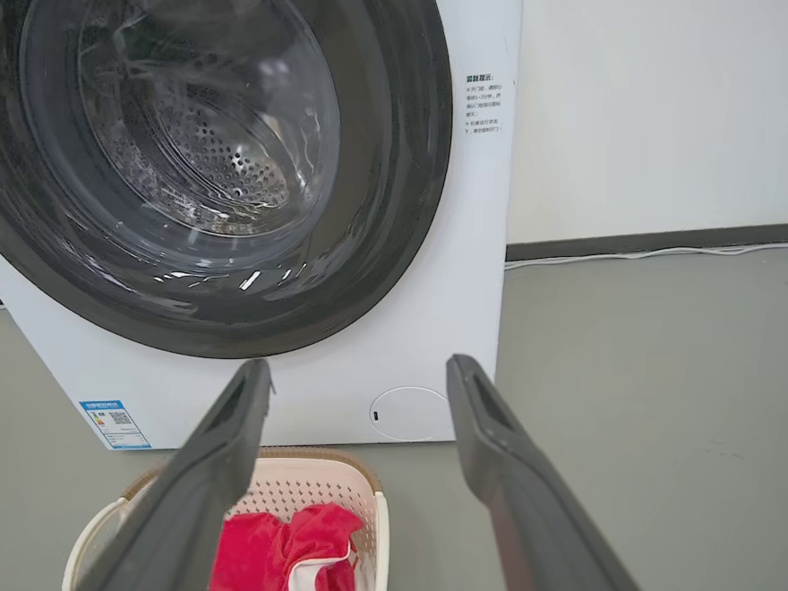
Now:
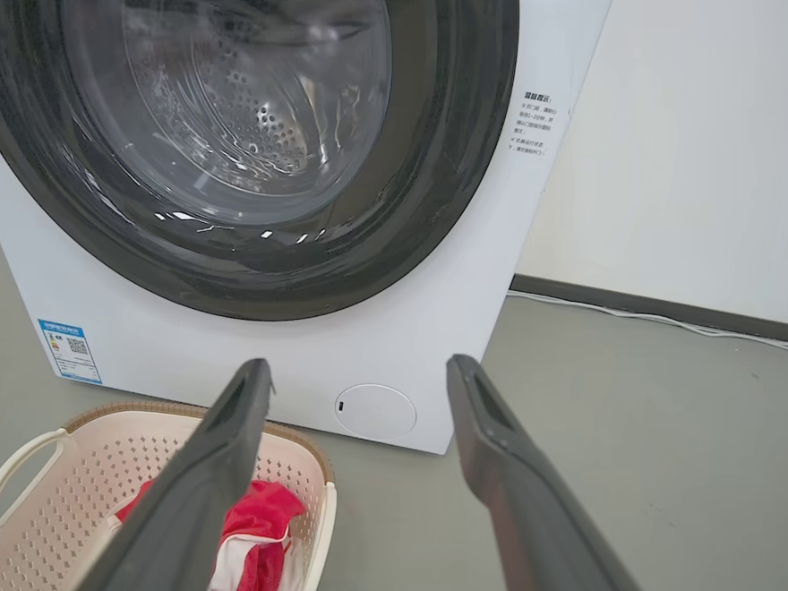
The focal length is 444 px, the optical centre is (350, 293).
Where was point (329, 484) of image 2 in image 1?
[377, 494]
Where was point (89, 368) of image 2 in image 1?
[136, 435]
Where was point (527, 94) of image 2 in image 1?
[469, 78]
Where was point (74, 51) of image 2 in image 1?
[49, 152]
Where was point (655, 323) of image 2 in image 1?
[676, 258]
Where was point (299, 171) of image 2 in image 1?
[284, 202]
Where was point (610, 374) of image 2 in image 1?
[641, 320]
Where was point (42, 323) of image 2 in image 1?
[84, 405]
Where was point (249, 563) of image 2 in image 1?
[320, 586]
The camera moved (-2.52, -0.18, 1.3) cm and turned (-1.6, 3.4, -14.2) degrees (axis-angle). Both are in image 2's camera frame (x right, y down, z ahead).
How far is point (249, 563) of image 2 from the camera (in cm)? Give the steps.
Match in image 1: (320, 586)
Lens distortion: small
Without the rotation = (320, 586) rotated by (1.6, -3.4, 14.2) degrees = (225, 552)
Shift in x = 225 - 249 = -24 px
Pixels from centre = 225 - 350 = -125 px
Depth = (focal length * move right - pixels from centre * move ahead) / shift = (444 * (-2.52) - (-125) * 1.3) / (-24) = (-1118.88 - (-162.5)) / (-24) = -956.38 / (-24) = 39.8 cm
